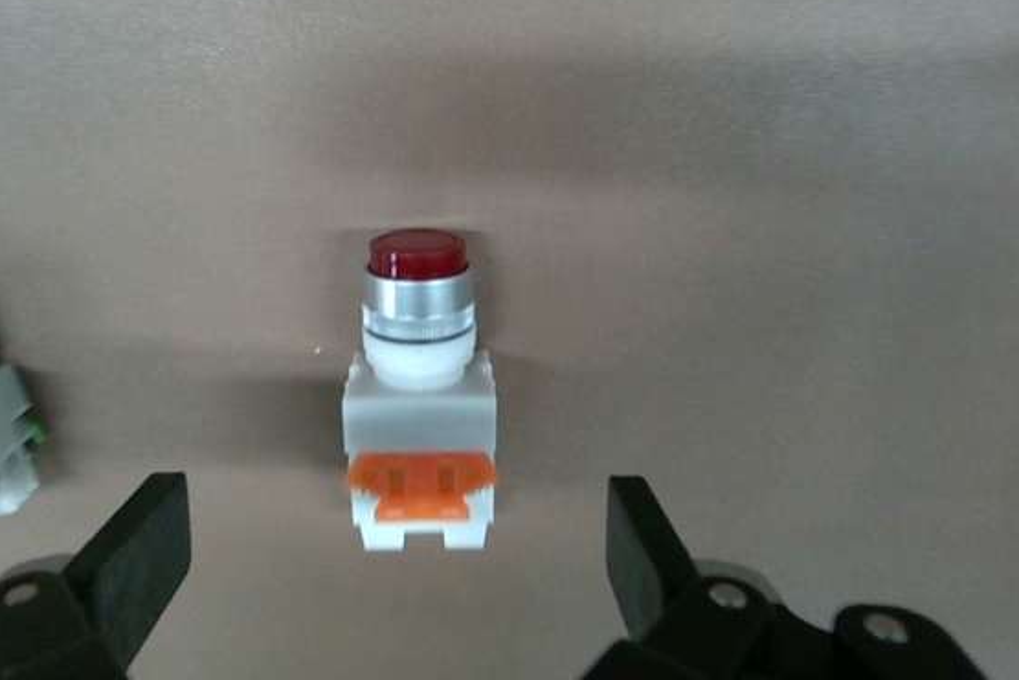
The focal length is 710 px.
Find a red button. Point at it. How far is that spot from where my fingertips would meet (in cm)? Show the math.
Where the fingertips would meet: pixel (398, 516), depth ≈ 16.4 cm
Red button: pixel (414, 256), depth ≈ 16.5 cm
Forward = object depth − fingertip depth = 16.5 − 16.4 = 0.1 cm
Right of the fingertips ≈ 0.4 cm
Down from the fingertips ≈ -6.0 cm
Straight-line distance = √(forward² + right² + down²) = √(0.1² + 0.4² + (-6.0)²) = 6.0 cm
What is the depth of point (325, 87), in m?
0.176
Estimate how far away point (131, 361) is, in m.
0.193
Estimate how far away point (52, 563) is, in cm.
19.2
